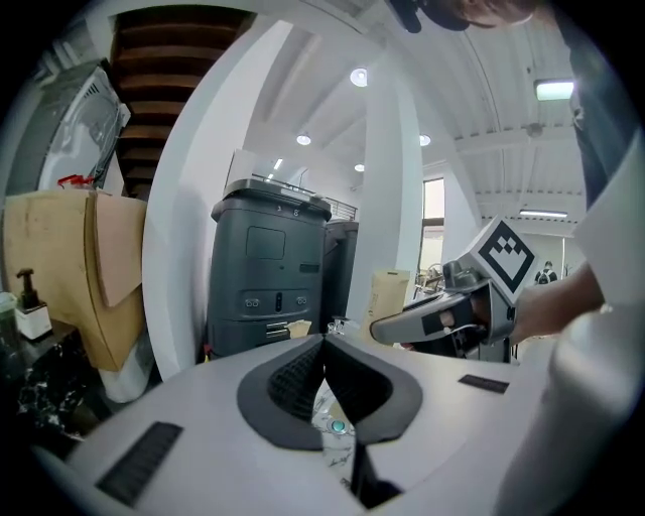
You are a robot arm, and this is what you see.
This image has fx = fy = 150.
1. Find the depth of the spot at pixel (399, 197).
The depth is 55.5 centimetres.
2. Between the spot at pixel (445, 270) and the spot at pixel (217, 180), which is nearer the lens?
That would be the spot at pixel (445, 270).
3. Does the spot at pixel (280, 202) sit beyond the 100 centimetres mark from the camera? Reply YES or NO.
NO
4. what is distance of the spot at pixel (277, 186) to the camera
Estimated at 53.2 centimetres.
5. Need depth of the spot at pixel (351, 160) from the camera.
I'd say 541.0 centimetres.
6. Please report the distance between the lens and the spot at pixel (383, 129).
About 61.3 centimetres.
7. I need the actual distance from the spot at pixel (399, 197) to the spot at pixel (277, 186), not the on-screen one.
About 48.4 centimetres.
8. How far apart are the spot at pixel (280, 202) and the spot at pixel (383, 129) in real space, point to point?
Roughly 65.3 centimetres in a straight line.
